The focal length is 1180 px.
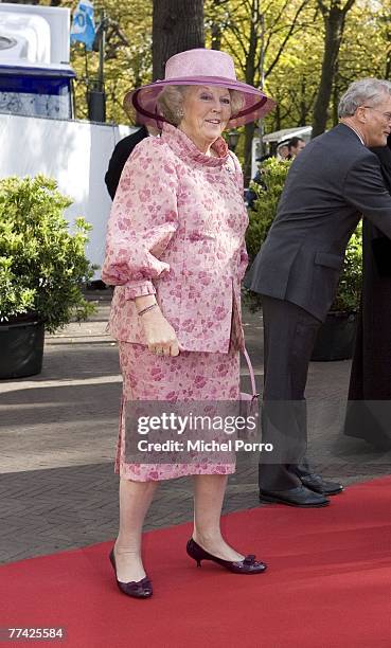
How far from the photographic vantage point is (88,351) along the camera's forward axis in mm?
11070

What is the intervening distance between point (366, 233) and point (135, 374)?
2.55 m

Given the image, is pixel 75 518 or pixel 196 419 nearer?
pixel 196 419

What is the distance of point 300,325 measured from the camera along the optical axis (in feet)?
18.3

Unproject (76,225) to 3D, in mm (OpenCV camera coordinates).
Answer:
(-962, -803, 9547)

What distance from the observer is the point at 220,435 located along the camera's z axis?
4.37 m

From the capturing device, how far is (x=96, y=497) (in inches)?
229

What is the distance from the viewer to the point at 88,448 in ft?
22.8

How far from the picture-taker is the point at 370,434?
22.0 ft

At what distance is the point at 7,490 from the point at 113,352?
16.7ft

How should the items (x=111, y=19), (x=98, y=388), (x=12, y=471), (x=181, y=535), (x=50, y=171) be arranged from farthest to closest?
(x=111, y=19) > (x=50, y=171) > (x=98, y=388) > (x=12, y=471) > (x=181, y=535)

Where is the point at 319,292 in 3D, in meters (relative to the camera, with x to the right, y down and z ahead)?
(0.58, -0.15, 5.51)

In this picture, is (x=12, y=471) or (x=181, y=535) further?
(x=12, y=471)

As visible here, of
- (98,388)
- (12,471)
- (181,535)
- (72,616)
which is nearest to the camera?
(72,616)

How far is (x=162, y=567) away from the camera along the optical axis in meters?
4.63

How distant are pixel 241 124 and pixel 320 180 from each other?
88cm

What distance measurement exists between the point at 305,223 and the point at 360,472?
1562mm

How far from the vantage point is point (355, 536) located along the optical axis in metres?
5.10

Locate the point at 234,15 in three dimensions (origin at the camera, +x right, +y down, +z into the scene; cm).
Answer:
(125, -982, 3744)

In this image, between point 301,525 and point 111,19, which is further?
point 111,19

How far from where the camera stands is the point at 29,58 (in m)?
15.3

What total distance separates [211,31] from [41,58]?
820 inches

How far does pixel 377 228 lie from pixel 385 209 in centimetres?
37
